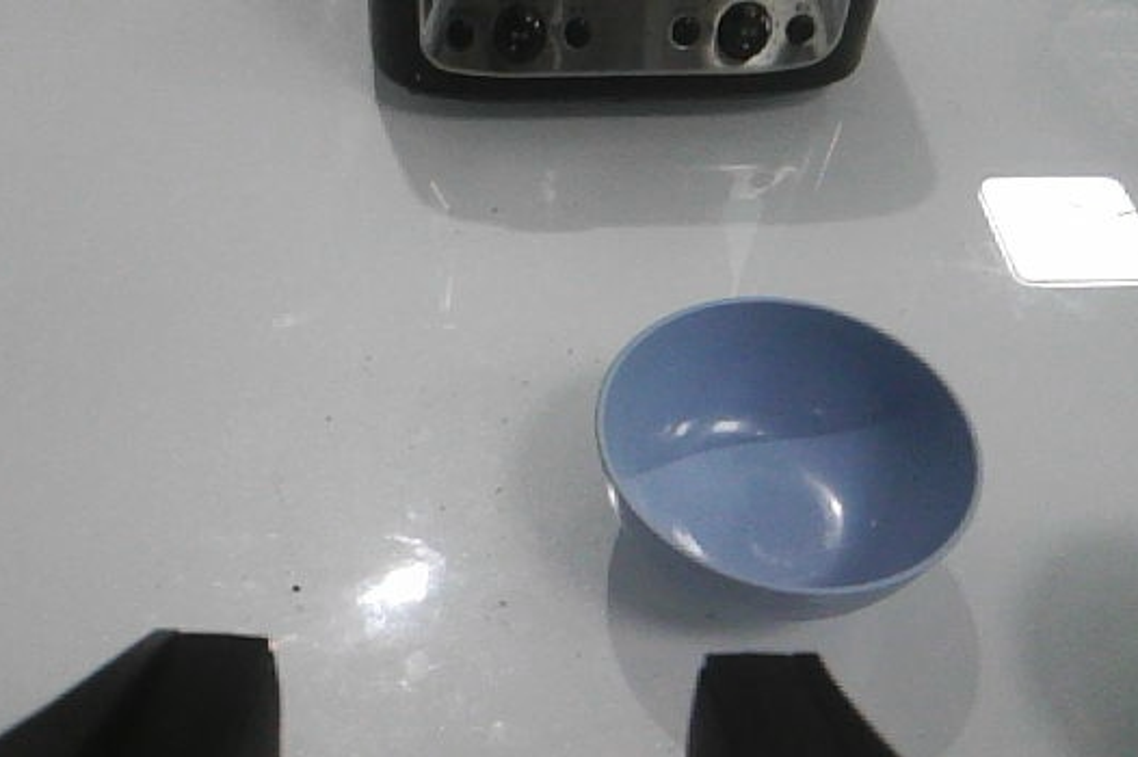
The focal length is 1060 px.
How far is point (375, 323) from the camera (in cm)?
48.3
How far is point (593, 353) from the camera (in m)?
0.475
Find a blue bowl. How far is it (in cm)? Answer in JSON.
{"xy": [784, 444], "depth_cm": 43.4}
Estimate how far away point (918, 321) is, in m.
0.491
